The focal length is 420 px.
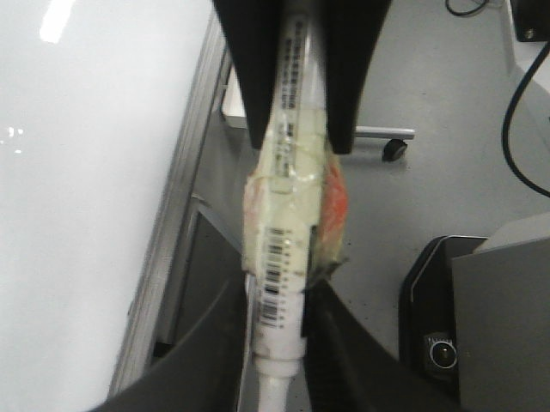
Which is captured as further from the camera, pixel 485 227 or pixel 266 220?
pixel 485 227

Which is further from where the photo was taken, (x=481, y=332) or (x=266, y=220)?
(x=481, y=332)

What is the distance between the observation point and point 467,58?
1314 mm

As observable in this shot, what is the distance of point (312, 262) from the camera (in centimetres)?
10.5

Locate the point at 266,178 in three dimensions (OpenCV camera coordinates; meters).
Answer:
(-0.002, -0.003, 0.105)

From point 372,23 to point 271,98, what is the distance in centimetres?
2.9

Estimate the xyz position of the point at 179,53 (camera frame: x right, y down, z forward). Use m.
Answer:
(-0.074, -0.103, 0.325)

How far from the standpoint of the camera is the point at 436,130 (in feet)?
4.04

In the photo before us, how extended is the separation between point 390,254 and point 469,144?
1.305 ft

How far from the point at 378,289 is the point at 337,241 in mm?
1013

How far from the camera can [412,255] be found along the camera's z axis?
109.3 cm

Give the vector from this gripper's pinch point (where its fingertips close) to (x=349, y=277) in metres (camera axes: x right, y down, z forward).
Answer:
(0.189, 0.195, 0.971)

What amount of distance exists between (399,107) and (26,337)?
1.21 metres

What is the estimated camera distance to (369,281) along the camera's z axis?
107.7cm

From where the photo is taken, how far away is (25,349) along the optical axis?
222mm

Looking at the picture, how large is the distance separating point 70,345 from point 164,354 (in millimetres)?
196

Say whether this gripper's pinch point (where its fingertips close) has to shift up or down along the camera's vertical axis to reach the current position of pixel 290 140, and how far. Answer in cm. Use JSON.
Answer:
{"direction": "up", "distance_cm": 4.5}

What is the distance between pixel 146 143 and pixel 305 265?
0.22m

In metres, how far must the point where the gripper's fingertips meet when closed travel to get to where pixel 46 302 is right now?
0.17

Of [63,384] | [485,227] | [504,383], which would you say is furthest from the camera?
[485,227]

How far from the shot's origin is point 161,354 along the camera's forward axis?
2.96 inches

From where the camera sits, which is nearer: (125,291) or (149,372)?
(149,372)

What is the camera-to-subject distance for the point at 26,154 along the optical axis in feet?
0.78

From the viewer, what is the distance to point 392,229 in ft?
3.70

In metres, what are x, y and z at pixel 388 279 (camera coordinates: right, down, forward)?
(0.286, 0.229, 1.074)

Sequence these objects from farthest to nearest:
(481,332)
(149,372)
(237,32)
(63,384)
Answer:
(481,332)
(63,384)
(237,32)
(149,372)

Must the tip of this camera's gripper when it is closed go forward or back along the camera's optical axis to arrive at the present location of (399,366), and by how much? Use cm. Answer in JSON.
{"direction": "back", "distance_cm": 3.8}
